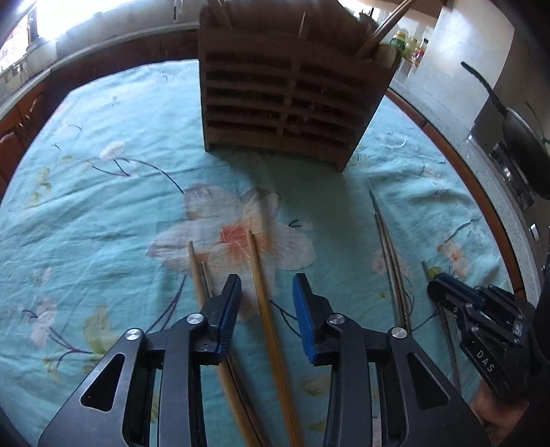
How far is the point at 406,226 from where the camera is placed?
177mm

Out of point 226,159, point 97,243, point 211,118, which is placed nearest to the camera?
point 97,243

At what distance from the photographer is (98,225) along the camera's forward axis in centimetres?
12.9

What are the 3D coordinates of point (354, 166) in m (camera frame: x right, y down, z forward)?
(0.097, -0.064, 0.210)

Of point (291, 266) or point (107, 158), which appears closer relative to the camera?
point (291, 266)

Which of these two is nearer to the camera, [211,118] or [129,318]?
[129,318]

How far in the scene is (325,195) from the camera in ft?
0.586

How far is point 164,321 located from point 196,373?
65mm

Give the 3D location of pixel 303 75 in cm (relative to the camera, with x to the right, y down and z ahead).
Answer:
(2.8, -10.8, 12.4)

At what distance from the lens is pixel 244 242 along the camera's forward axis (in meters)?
0.144

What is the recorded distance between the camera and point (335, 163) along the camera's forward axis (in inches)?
7.94

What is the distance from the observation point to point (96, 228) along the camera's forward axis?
0.128 meters

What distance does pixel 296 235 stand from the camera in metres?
0.153

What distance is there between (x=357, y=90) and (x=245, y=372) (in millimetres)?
206

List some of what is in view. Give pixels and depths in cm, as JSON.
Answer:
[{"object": "single wooden chopstick", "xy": [264, 295], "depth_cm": 12.6}, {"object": "slotted wooden utensil holder", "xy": [292, 96], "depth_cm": 13.9}, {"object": "floral tablecloth", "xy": [102, 206], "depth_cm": 13.8}]

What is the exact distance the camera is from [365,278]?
14.2 centimetres

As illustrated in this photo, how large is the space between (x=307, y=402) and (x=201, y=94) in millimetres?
229

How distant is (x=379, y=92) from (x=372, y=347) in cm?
17.0
